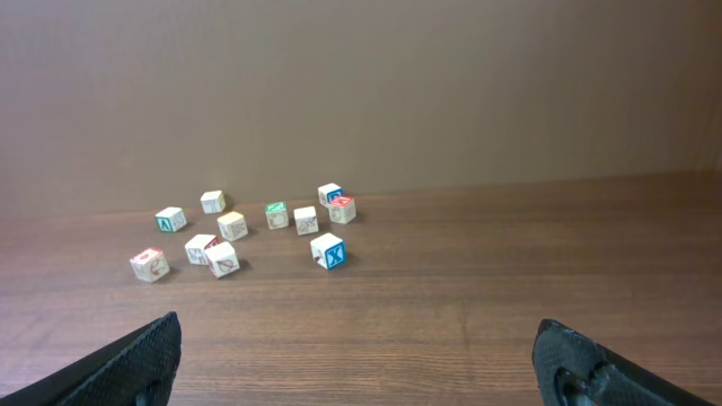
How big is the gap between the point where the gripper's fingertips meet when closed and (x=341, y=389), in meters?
0.235

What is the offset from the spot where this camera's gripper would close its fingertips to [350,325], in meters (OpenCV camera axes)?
(-0.007, 0.088, 0.268)

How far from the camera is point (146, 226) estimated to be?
623 mm

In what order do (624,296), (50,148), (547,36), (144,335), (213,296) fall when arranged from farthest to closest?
(50,148) → (547,36) → (213,296) → (624,296) → (144,335)

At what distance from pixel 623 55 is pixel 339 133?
17.22 inches

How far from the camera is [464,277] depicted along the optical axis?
1.346 ft

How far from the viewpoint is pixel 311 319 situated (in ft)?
1.230

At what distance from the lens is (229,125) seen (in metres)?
0.610

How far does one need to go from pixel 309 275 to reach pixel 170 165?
1.223 ft

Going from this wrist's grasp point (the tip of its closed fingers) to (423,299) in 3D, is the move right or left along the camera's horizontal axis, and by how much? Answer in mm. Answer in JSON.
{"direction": "right", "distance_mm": 70}

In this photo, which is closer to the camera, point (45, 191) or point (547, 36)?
point (547, 36)

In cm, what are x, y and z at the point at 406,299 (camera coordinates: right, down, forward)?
(5.2, 10.4, 38.9)

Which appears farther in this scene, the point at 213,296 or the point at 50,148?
the point at 50,148

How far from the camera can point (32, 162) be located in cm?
66.2

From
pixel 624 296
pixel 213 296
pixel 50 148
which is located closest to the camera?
pixel 624 296

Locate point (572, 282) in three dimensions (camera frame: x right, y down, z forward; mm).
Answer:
(228, 86, 385)

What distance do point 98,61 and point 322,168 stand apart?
1.290 feet

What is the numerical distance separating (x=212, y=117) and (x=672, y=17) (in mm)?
697

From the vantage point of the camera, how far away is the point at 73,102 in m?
0.608

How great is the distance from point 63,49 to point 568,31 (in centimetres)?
76.9

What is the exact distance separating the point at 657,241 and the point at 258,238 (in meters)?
0.516

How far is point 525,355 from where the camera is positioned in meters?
0.308

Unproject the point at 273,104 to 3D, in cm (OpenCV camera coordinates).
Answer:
(-13.6, -15.7, 59.1)

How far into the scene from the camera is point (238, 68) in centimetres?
57.0

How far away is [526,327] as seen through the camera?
1.104 feet

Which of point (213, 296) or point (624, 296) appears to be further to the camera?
point (213, 296)

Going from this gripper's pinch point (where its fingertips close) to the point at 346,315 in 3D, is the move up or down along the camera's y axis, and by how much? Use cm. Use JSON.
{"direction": "down", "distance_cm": 8.2}
